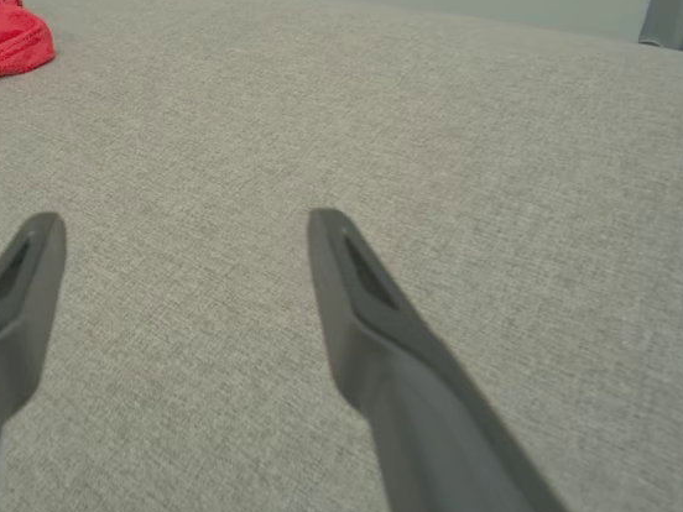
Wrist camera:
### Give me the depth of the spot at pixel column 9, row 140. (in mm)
268 millimetres

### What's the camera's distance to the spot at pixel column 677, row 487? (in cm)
17.4 centimetres

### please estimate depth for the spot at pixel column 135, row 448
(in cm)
16.8 centimetres

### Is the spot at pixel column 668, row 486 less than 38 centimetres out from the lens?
Yes

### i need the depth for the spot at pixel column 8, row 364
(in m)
0.075 metres

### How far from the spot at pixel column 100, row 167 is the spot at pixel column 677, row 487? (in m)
0.214 metres

